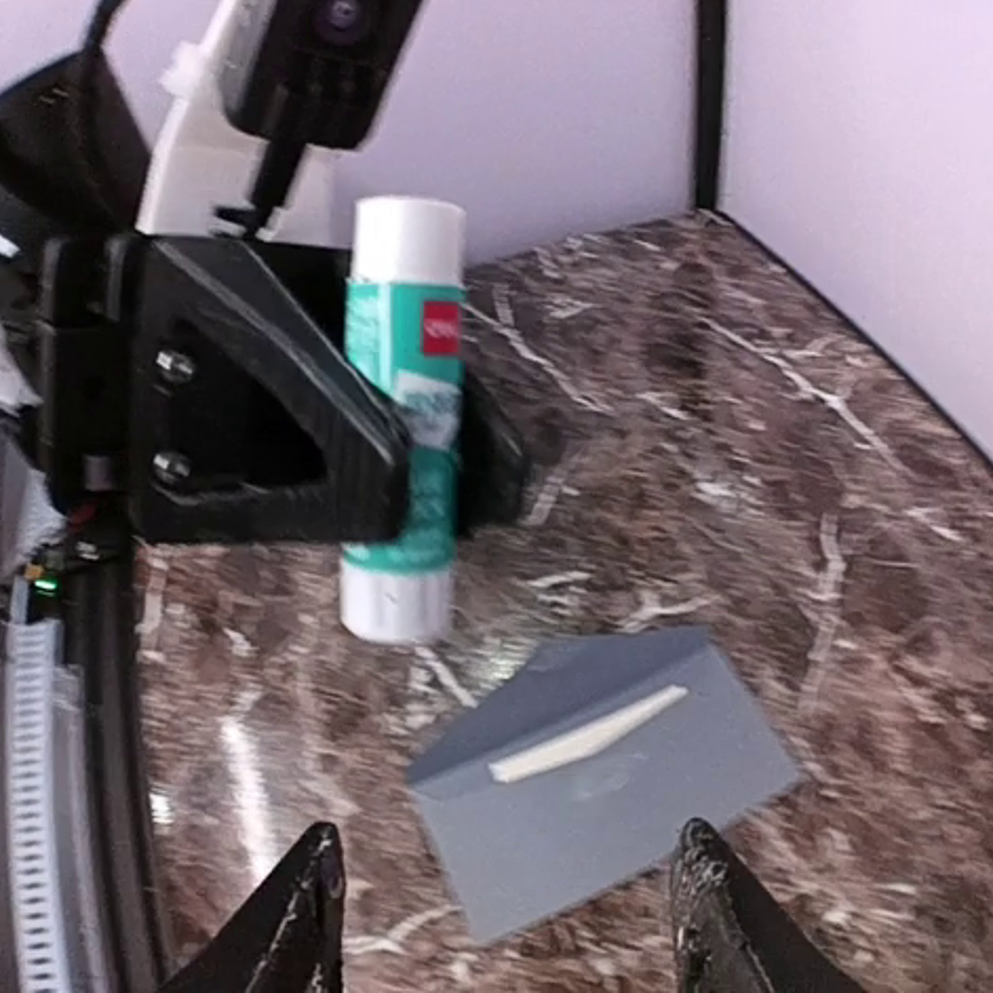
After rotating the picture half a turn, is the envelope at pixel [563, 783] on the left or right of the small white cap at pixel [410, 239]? left
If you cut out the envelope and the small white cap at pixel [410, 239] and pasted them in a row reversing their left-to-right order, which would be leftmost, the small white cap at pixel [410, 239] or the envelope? the envelope
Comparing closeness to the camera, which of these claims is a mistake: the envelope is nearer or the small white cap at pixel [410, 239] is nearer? the envelope is nearer
